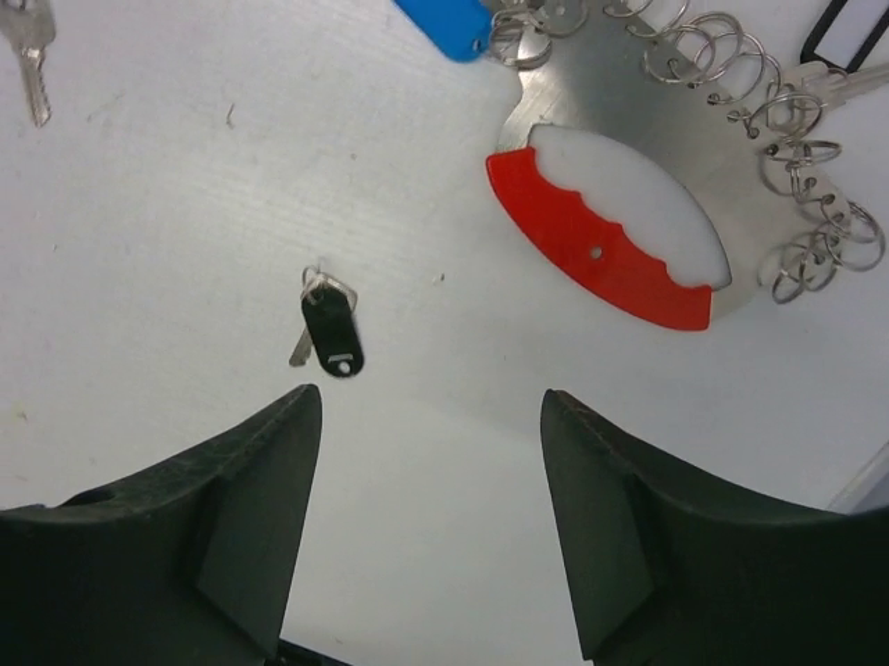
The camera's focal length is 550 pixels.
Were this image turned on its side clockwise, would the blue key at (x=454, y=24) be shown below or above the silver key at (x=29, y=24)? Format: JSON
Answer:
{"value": "below"}
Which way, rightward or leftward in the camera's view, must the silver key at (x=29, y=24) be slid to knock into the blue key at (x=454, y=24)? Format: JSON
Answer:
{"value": "rightward"}
